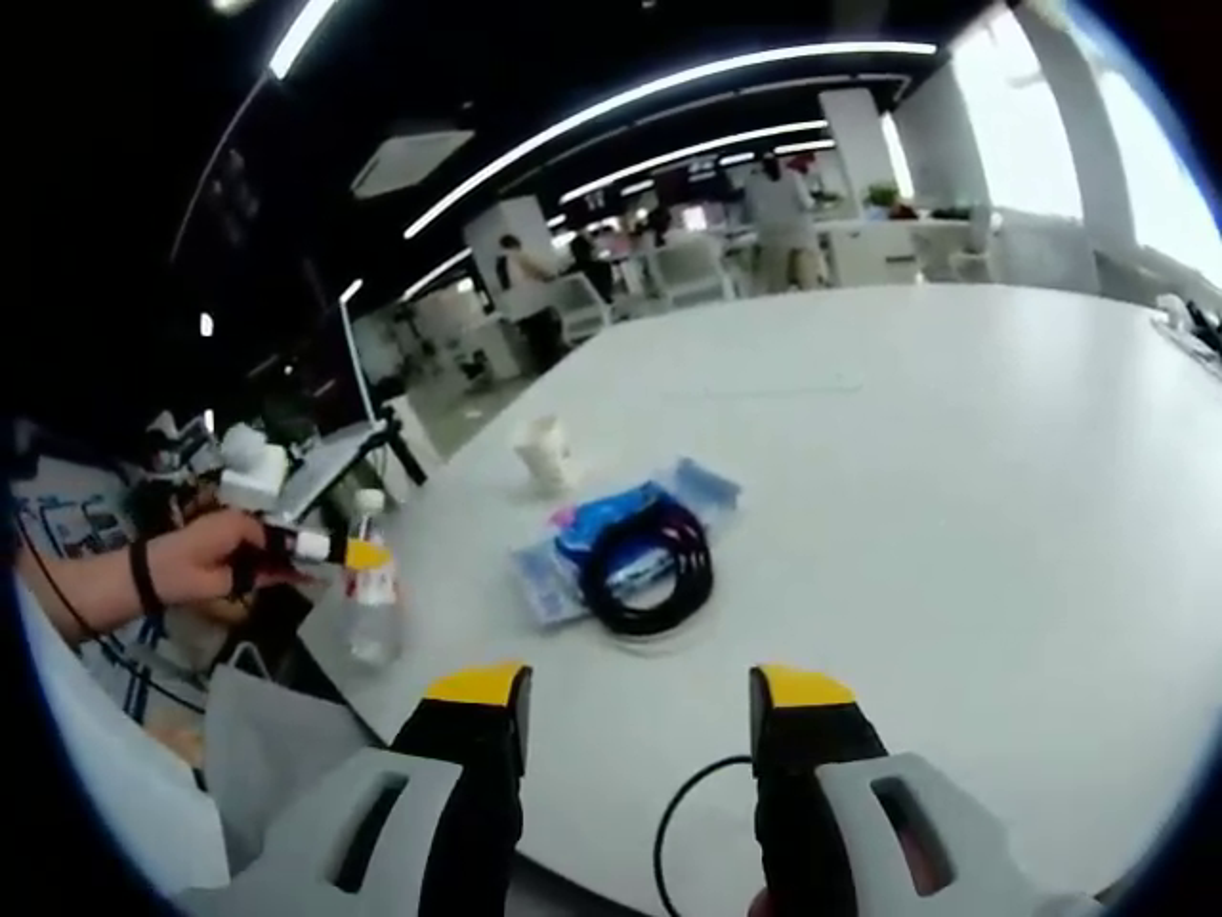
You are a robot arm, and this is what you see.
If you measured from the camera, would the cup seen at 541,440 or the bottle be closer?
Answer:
bottle
